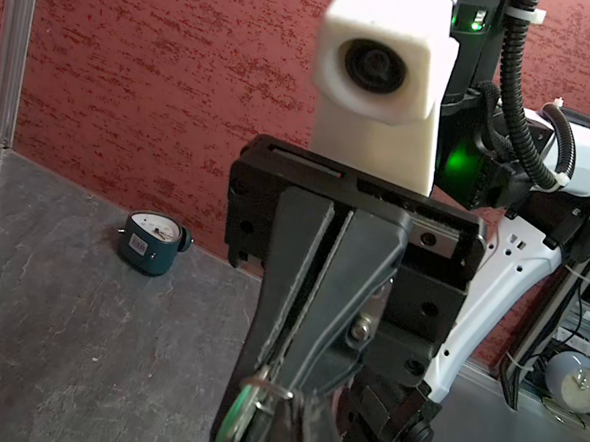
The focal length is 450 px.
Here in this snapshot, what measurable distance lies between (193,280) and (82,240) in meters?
0.175

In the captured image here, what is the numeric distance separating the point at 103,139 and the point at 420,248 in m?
0.797

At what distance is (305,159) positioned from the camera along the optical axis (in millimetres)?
186

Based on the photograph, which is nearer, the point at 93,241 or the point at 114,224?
the point at 93,241

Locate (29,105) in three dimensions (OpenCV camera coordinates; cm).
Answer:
(-50.5, -21.0, 85.2)

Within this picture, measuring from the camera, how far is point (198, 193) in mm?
844

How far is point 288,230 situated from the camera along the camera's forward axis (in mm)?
159

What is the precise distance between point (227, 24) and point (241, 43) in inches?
1.49

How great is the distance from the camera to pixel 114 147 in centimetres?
84.8

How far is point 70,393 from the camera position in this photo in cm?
50.6

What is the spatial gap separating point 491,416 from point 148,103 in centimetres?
74.5

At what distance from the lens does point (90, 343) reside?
1.848ft

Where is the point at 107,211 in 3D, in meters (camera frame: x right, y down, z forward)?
(-0.318, -0.020, 0.777)

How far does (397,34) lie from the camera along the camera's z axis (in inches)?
4.49

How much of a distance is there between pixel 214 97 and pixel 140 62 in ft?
0.477

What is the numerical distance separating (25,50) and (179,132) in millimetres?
316

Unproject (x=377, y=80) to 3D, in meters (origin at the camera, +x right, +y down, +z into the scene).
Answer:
(0.024, -0.039, 0.130)

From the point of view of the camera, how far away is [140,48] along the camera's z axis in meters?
0.763

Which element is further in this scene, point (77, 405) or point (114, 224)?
point (114, 224)

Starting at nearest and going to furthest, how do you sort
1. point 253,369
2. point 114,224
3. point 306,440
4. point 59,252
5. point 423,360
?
point 306,440 < point 253,369 < point 423,360 < point 59,252 < point 114,224

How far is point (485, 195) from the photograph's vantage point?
26.4 cm

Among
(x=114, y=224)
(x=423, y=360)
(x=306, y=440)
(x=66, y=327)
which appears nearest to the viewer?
(x=306, y=440)

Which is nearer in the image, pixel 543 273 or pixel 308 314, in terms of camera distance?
pixel 308 314
